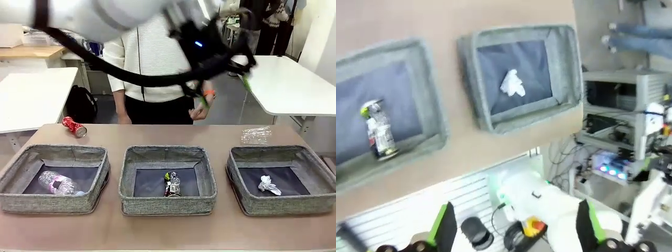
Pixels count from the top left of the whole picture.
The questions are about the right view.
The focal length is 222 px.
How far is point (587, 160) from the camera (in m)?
2.243
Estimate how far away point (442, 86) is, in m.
0.449
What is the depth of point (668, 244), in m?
2.328
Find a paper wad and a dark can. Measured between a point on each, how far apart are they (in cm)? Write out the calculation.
Paper wad: at (512, 82), depth ≈ 50.3 cm
Dark can: at (376, 128), depth ≈ 35.9 cm
Gap in the image plane ≈ 28.1 cm
Depth gap = 50.3 - 35.9 = 14.4 cm
Total distance = √(gap in the image plane² + depth gap²) = √(28.1² + 14.4²) = 31.6 cm
